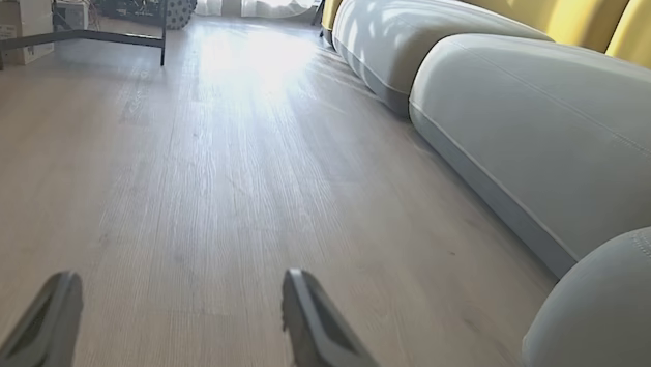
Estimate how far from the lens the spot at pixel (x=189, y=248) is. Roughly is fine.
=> 1.02 meters.
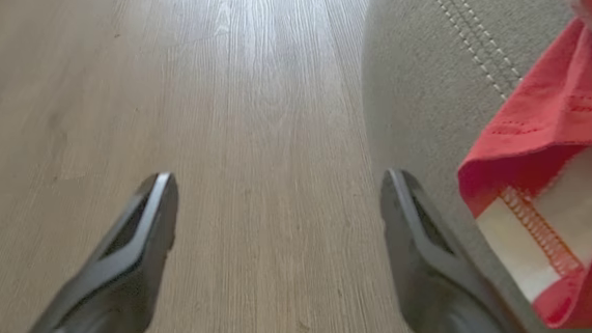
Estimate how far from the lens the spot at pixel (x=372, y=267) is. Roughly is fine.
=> 0.52 meters.
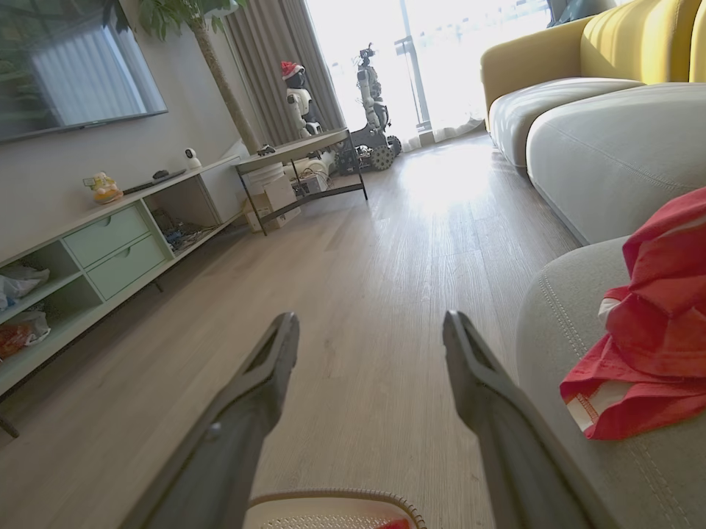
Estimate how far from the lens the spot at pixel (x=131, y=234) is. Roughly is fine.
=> 1.69 meters.
